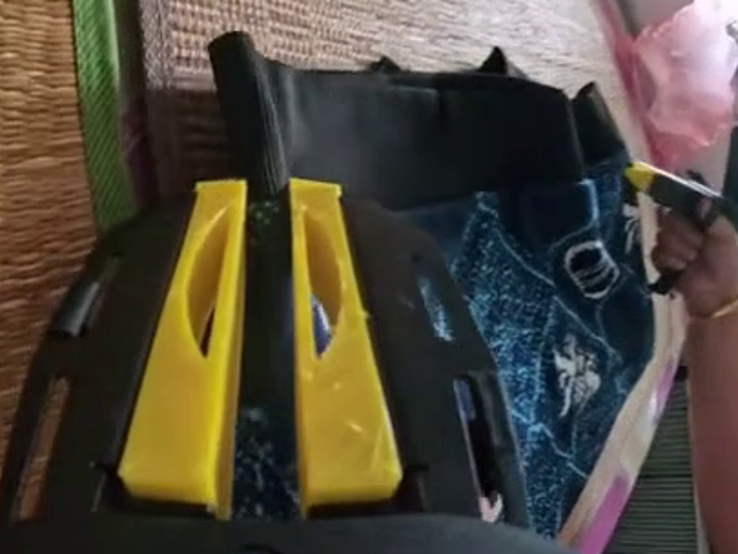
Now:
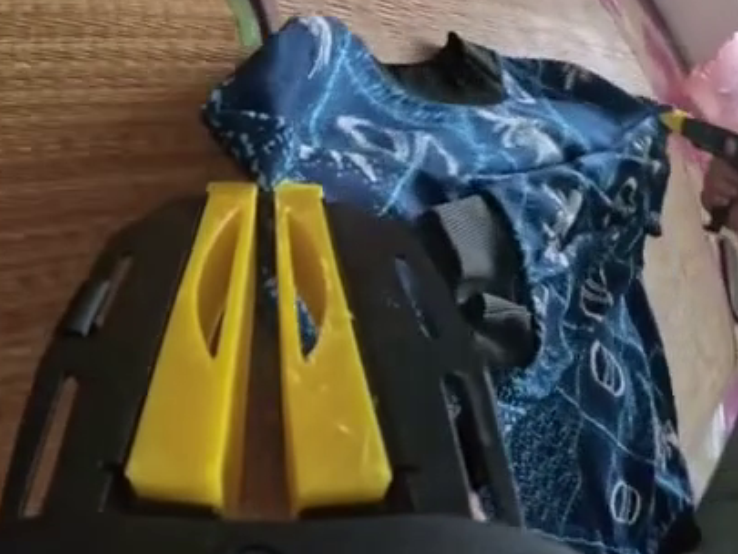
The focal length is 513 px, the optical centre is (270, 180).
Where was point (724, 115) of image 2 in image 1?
[674, 83]
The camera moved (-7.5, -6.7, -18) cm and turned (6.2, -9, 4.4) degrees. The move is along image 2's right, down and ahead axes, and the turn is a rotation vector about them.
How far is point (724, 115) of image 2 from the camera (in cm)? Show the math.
Same point in image 1: (674, 83)
Lens distortion: too large to triangulate
Depth ≈ 129.2 cm
